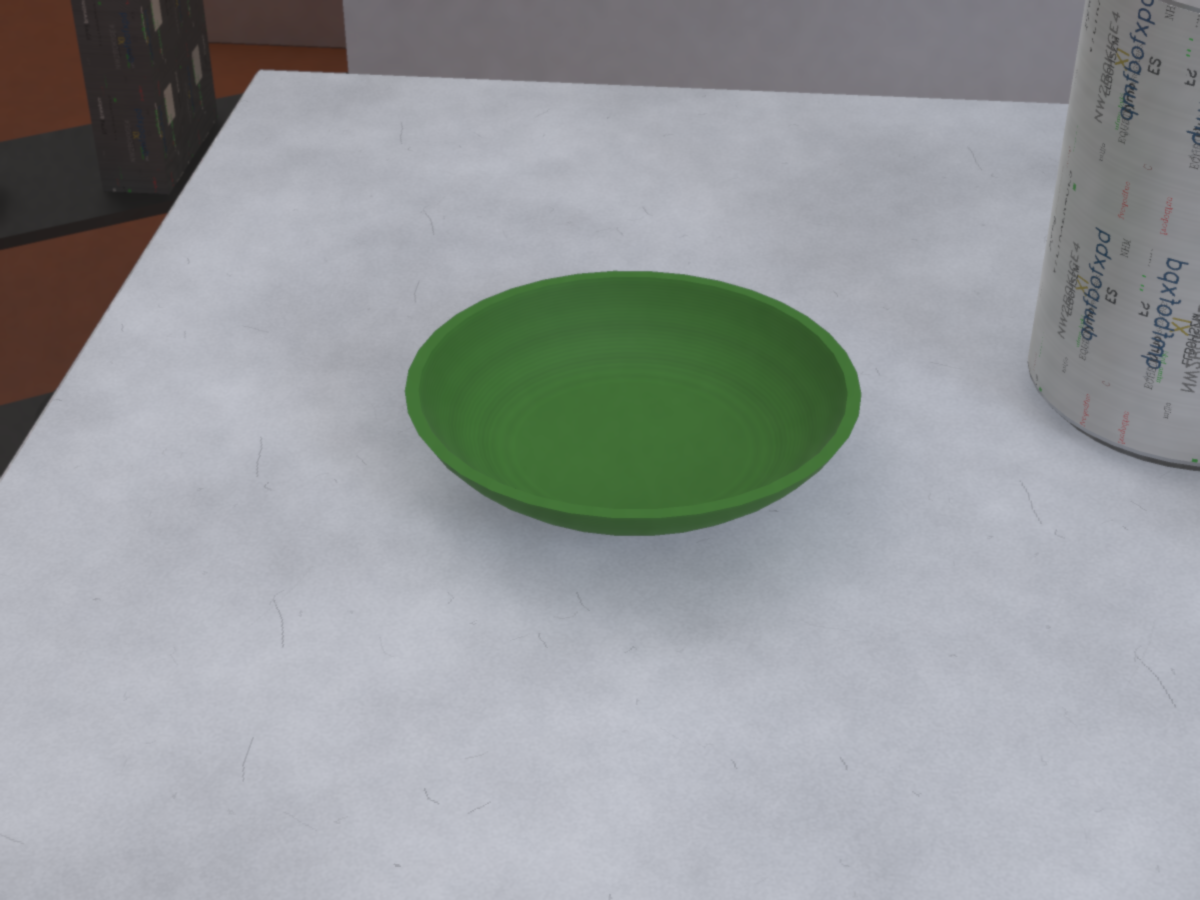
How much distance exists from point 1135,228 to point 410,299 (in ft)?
0.602

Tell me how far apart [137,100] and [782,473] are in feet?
4.415

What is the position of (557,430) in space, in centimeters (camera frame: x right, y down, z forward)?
(-1.0, -0.4, 41.1)

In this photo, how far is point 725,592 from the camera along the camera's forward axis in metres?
0.370

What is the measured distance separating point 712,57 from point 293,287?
0.324 meters

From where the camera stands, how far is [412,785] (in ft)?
1.067

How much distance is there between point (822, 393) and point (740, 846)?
12.4cm

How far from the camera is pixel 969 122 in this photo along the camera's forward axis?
557 millimetres

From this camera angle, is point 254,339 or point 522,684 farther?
point 254,339

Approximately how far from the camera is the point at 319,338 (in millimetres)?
451

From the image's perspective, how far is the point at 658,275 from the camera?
1.429 feet

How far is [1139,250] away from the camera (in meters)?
0.381

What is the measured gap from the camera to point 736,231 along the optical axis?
0.498 m

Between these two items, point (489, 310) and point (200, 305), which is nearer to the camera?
point (489, 310)

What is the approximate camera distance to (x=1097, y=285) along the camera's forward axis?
15.48 inches

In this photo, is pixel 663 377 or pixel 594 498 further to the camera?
pixel 663 377

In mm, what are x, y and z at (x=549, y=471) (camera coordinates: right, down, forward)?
(-11, 5, 398)
